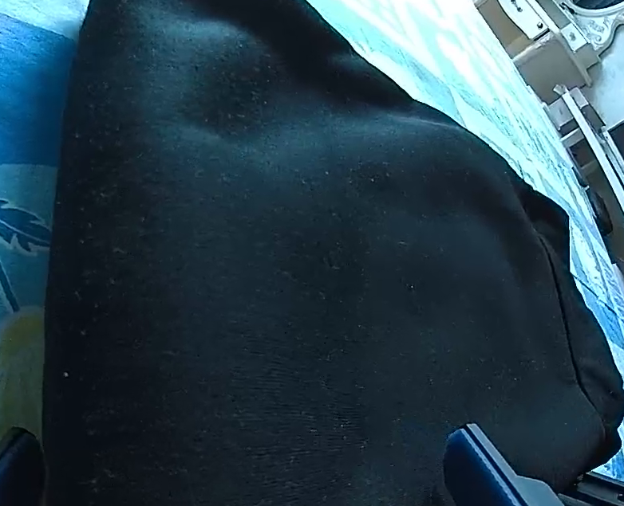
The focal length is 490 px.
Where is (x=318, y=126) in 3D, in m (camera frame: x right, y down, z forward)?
(0.003, -0.044, 0.168)

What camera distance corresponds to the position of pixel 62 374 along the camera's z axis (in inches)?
2.83

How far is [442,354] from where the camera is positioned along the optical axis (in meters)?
0.156

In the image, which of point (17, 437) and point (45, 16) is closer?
point (17, 437)

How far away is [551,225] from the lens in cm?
29.8

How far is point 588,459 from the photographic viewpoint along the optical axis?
197mm

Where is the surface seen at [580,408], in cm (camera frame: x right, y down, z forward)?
(13.8, 7.4, 21.3)

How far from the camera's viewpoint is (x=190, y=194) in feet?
0.331

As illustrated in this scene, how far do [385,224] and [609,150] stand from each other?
228.6cm

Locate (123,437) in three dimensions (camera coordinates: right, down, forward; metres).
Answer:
(-0.030, 0.030, 0.071)

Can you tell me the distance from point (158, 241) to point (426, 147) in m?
0.152

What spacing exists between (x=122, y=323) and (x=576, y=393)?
0.754 ft

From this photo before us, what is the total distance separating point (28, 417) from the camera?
0.100 meters

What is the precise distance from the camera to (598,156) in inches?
71.93

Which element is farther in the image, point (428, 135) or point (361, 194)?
point (428, 135)

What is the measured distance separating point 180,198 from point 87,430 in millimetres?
50

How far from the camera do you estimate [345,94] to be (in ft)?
0.649

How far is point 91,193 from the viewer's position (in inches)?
3.47

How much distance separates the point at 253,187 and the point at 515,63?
250.7 cm

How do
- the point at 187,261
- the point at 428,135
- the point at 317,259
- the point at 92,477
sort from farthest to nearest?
1. the point at 428,135
2. the point at 317,259
3. the point at 187,261
4. the point at 92,477

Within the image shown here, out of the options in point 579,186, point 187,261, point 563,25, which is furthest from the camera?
point 563,25

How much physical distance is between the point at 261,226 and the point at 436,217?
0.325 ft
